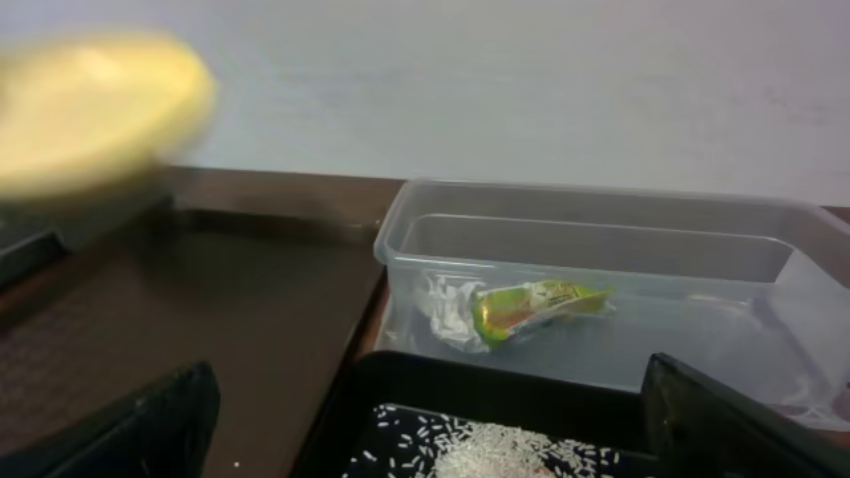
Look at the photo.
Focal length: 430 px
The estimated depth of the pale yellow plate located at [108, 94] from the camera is 0.340 m.
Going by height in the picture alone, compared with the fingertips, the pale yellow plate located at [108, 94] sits higher.
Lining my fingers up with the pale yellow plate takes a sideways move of 0.251 m to the left.
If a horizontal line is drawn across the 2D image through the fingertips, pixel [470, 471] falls below it.
